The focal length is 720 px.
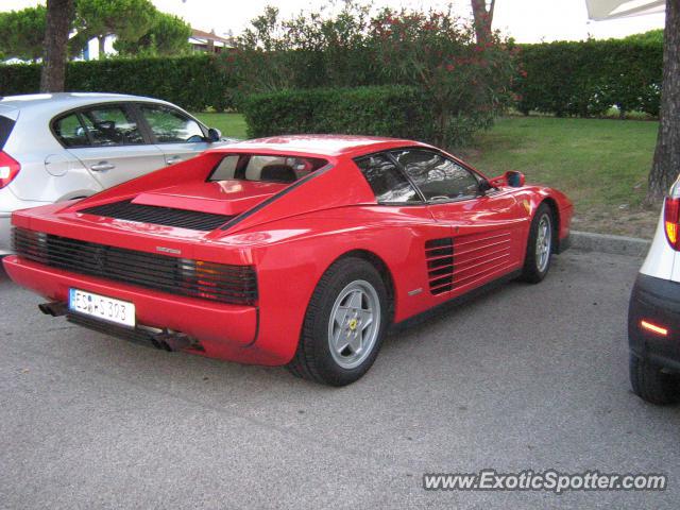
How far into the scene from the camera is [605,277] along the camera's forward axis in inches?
242

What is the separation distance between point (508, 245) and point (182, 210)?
2.45 metres

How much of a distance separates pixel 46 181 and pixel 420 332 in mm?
3327

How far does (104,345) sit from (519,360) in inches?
99.9

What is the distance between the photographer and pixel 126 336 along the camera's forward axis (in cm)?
366

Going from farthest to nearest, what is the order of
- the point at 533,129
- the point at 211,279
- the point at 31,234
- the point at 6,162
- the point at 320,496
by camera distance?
the point at 533,129 > the point at 6,162 > the point at 31,234 > the point at 211,279 > the point at 320,496

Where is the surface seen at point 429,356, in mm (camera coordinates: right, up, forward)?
(543, -614, 4371)

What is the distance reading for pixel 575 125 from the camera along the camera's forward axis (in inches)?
510

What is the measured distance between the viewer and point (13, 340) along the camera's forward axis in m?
4.60

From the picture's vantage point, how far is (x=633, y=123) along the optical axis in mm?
13102

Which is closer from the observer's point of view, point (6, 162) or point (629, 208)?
point (6, 162)

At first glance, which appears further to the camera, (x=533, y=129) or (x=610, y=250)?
(x=533, y=129)

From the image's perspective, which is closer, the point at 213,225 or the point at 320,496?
the point at 320,496

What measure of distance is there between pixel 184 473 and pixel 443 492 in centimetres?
107

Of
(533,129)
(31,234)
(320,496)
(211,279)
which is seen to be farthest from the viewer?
(533,129)

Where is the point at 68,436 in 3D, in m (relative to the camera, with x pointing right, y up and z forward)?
(-1.25, -0.83, 3.32)

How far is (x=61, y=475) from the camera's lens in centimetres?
298

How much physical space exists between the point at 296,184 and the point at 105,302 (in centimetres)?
118

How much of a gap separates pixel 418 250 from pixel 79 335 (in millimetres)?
2264

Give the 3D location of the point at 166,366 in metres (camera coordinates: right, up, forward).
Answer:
(-1.00, -0.64, 4.18)

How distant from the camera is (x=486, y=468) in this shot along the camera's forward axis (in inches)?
120

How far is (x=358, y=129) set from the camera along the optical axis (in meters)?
9.88

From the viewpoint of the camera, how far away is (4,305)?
5348 mm
